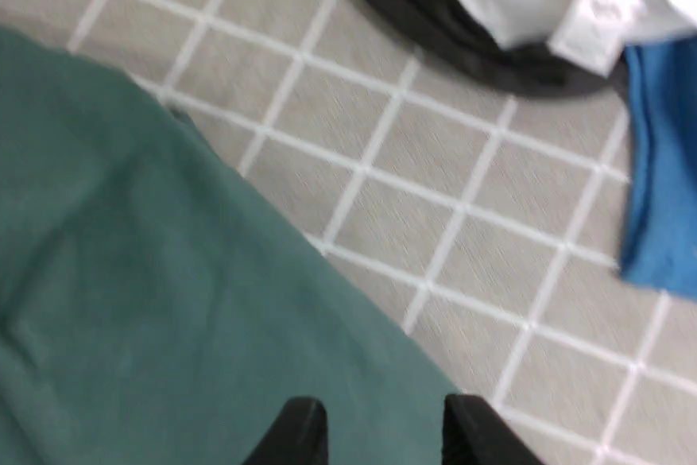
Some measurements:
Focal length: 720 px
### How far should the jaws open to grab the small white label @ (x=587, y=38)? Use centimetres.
Best guess: 2.5 centimetres.

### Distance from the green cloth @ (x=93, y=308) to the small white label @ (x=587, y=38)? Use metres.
Best guess: 0.216 metres.

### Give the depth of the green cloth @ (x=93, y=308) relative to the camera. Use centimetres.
Somewhere near 29.0 centimetres.

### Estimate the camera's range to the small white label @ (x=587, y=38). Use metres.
Depth: 0.264 metres.

